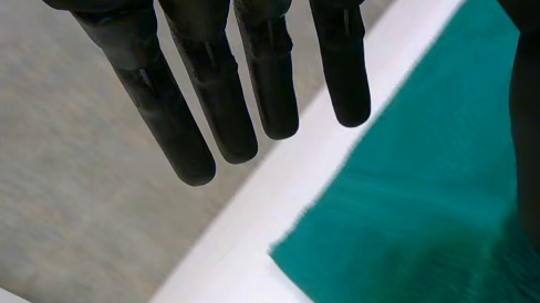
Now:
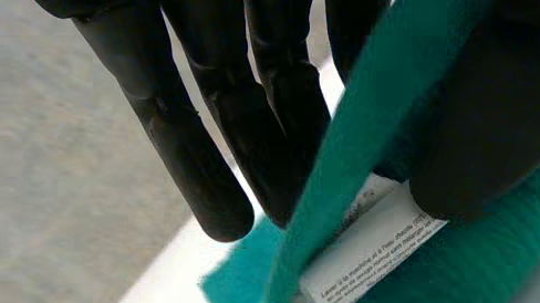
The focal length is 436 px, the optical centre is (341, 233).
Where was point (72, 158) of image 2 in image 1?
[134, 131]
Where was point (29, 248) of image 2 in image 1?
[98, 216]
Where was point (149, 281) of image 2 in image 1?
[208, 247]
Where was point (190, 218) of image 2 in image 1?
[242, 187]
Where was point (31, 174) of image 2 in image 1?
[98, 146]
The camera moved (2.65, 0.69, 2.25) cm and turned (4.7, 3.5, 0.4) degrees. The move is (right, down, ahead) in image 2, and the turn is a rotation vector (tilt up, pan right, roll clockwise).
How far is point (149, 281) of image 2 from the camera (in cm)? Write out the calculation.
Match in image 1: (208, 247)
Lens distortion: small
Without the rotation = (208, 247) rotated by (-4.7, -3.5, -0.4) degrees = (178, 285)
Parallax in x = 178 - 149 = 29 px
Pixels from centre = 178 - 341 = -163 px
Depth = (focal length × move right - pixels from centre × move ahead) / parallax = (436 × 2.65 - (-163) × 2.25) / 29 = (1155.4 - (-366.75)) / 29 = 1522.15 / 29 = 52.5 cm
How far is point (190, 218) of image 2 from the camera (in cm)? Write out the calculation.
Match in image 1: (242, 187)
Lens distortion: small
Without the rotation = (242, 187) rotated by (-4.7, -3.5, -0.4) degrees = (214, 223)
Parallax in x = 214 - 190 = 24 px
Pixels from centre = 214 - 341 = -127 px
Depth = (focal length × move right - pixels from centre × move ahead) / parallax = (436 × 2.65 - (-127) × 2.25) / 24 = (1155.4 - (-285.75)) / 24 = 1441.15 / 24 = 60.0 cm
